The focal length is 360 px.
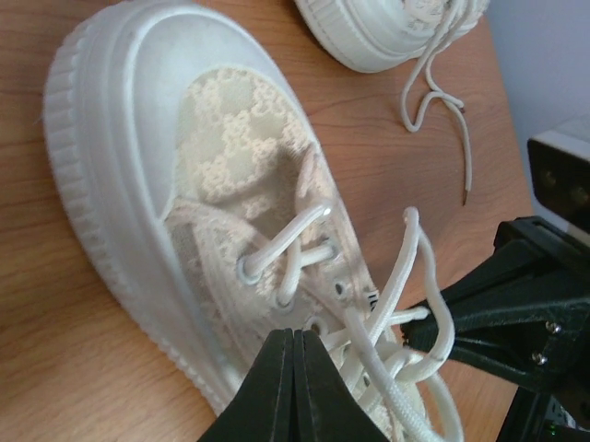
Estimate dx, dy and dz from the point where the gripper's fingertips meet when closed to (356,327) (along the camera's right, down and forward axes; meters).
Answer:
(0.019, -0.002, 0.017)

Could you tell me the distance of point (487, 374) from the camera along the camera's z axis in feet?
1.134

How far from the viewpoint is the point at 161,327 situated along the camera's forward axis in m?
0.114

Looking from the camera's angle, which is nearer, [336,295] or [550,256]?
[336,295]

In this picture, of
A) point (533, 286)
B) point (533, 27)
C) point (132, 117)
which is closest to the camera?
point (132, 117)

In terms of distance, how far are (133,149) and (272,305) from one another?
60 millimetres

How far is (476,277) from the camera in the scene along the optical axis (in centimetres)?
18.0

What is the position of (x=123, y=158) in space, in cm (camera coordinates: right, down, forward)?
(-4.5, -1.7, 9.6)

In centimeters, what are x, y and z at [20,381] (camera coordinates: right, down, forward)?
(-8.1, 4.8, 10.7)

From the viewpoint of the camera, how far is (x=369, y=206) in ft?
0.818

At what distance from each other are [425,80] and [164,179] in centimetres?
32.5

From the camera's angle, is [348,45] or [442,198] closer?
[348,45]

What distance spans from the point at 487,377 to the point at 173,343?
1.116 ft

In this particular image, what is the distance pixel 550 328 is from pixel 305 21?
0.677 ft

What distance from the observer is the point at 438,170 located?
0.337 meters

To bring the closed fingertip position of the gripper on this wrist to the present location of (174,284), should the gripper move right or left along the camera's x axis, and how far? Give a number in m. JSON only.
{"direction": "left", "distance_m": 0.034}

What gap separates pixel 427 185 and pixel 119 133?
0.277 meters

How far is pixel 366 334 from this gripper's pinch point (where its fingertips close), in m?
0.026

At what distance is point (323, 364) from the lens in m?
0.073

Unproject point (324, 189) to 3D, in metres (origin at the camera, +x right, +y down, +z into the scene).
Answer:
(0.014, -0.014, 0.147)

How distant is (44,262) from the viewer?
0.379 ft

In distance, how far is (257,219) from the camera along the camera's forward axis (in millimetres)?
138

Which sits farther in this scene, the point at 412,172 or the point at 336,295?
the point at 412,172

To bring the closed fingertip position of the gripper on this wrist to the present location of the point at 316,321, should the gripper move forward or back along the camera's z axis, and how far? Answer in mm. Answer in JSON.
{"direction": "forward", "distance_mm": 25}

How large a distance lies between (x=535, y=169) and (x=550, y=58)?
21.13 inches

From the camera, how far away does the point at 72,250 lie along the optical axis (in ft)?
0.399

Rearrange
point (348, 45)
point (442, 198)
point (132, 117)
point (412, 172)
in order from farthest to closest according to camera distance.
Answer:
point (442, 198)
point (412, 172)
point (348, 45)
point (132, 117)
